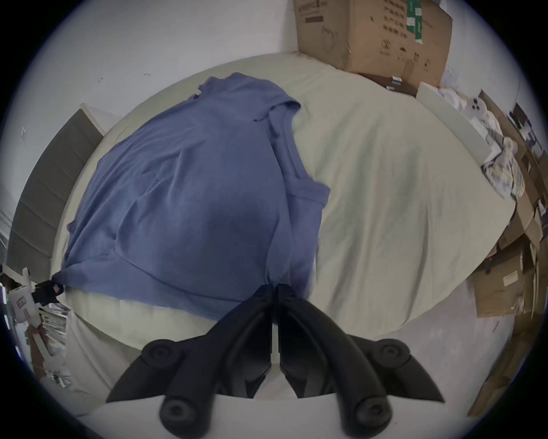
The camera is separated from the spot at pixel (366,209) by 13.8 cm.
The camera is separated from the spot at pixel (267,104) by 23.3 cm.
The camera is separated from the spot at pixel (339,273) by 11.9 cm.
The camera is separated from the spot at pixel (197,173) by 18.4 cm.
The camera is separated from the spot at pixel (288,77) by 31.5 cm.
